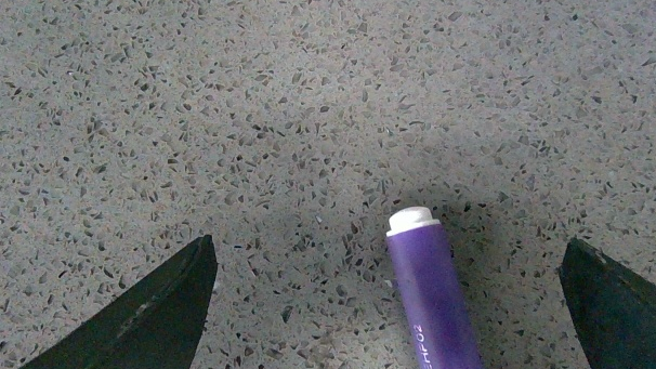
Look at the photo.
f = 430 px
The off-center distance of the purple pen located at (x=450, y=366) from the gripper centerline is 16 mm right.
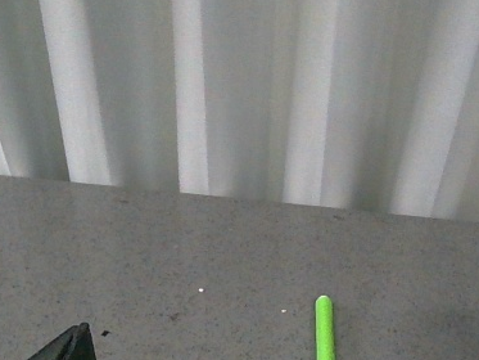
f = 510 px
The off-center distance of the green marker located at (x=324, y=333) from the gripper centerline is 59 mm right.
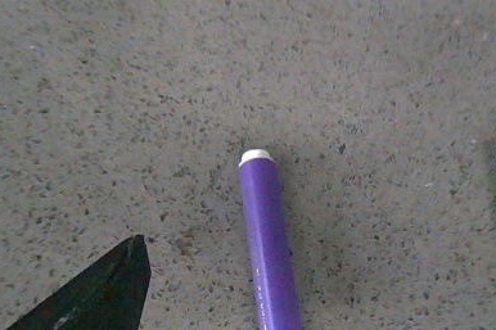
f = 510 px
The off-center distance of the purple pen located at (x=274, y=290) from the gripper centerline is 20 mm left.
